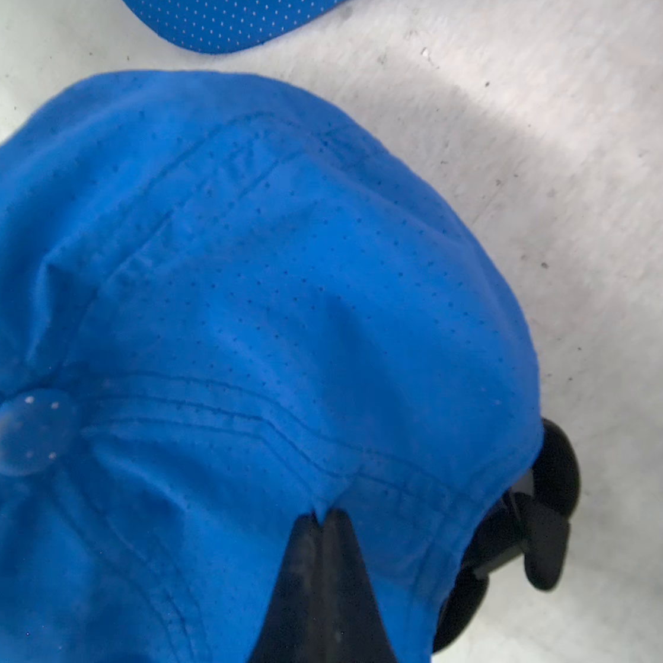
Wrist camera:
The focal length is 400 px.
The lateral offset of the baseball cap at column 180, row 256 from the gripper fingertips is 32 mm left.
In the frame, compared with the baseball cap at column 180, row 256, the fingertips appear lower.
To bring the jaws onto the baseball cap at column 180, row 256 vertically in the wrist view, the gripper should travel 58 mm up.
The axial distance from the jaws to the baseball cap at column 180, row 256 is 21 mm.
